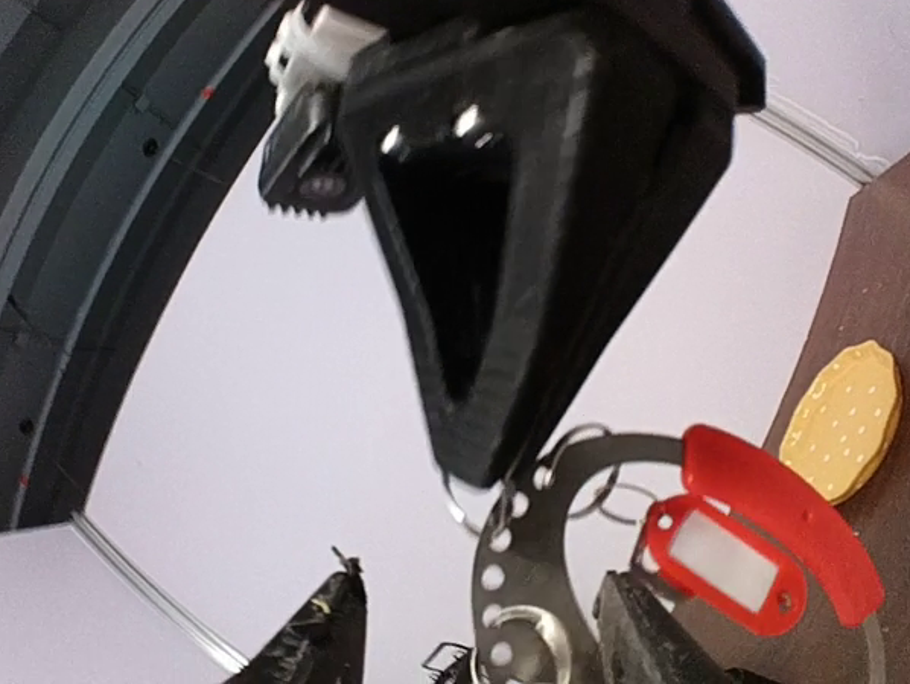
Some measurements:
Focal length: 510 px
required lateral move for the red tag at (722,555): Right.
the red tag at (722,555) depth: 10 centimeters.
